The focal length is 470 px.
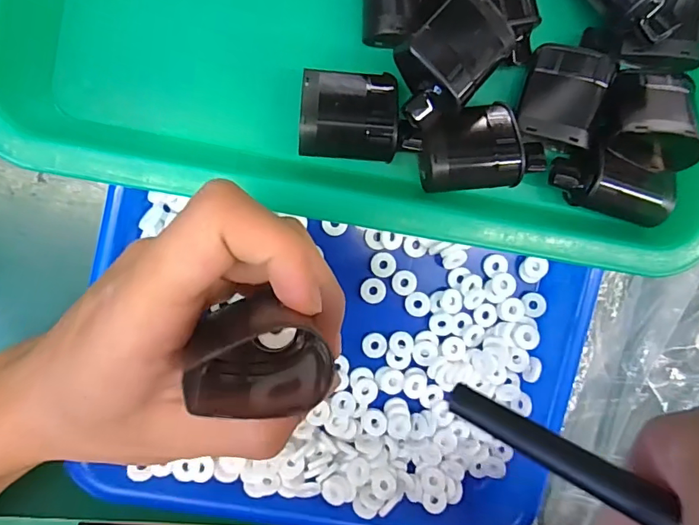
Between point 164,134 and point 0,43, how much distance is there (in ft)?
0.23

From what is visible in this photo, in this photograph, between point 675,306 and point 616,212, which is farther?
point 675,306

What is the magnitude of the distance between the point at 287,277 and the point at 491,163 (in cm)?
11.6

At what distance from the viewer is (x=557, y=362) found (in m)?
0.26

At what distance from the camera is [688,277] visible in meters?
0.27

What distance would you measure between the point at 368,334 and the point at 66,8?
0.689ft

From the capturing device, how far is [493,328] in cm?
26.6

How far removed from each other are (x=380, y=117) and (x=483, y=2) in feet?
0.20

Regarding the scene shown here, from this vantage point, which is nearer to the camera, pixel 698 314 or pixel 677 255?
pixel 677 255

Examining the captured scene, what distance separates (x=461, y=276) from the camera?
10.27 inches

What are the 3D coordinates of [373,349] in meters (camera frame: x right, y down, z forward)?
(0.013, 0.047, 0.259)

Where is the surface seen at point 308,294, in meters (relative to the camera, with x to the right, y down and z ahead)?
(-0.012, 0.009, 0.135)

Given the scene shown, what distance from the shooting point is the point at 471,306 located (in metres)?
0.26

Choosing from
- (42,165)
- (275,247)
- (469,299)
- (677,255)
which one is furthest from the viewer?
(469,299)

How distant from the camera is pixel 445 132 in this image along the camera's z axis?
19.6cm

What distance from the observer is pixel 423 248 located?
25.4cm

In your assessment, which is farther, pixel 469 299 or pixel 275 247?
pixel 469 299

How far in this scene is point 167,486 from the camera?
0.24m

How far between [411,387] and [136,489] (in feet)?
0.48

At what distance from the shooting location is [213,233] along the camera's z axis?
120mm

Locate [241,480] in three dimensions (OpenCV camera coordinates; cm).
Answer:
(-5.5, 11.1, 24.7)

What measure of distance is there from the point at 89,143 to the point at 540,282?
0.24 metres

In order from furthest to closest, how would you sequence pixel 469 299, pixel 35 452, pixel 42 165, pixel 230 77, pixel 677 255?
pixel 469 299, pixel 230 77, pixel 677 255, pixel 42 165, pixel 35 452
